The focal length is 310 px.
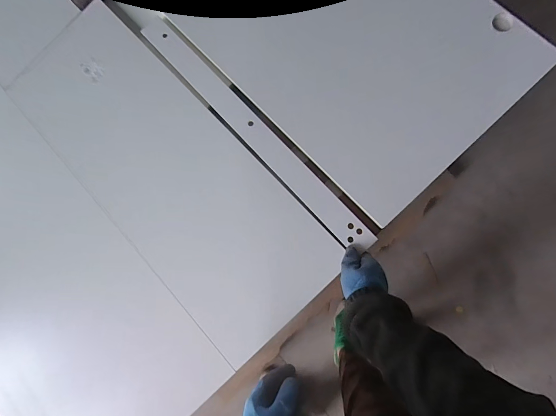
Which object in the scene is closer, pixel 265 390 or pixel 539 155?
pixel 265 390

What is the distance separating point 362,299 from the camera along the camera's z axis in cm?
44.9

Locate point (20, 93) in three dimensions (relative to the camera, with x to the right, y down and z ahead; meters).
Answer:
(-0.582, -0.259, 0.700)

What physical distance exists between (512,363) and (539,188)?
2.233ft

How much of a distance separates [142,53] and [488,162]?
1258 millimetres

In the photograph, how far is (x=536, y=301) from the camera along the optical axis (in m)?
1.187

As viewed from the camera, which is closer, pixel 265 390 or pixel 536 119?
pixel 265 390

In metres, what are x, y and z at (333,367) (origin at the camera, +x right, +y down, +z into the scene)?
(0.222, 0.640, 1.244)

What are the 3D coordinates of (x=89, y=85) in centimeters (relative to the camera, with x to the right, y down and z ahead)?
(-41.2, -26.9, 67.7)

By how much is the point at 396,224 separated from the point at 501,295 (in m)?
0.502

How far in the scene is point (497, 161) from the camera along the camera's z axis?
47.81 inches

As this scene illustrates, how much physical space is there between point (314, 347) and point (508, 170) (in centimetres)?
104.0

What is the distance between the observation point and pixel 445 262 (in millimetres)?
1291

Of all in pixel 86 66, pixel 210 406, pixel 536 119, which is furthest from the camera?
pixel 210 406

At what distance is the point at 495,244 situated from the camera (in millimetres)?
1247

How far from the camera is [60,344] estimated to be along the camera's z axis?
2.240ft

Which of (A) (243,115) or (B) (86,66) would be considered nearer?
(A) (243,115)

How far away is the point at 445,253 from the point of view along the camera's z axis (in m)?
1.288

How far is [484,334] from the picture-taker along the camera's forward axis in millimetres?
1219

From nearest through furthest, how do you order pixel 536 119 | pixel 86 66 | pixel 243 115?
pixel 243 115 < pixel 86 66 < pixel 536 119

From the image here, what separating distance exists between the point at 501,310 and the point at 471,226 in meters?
0.343

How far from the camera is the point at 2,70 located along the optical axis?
729 mm

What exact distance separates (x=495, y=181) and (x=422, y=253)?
1.337ft
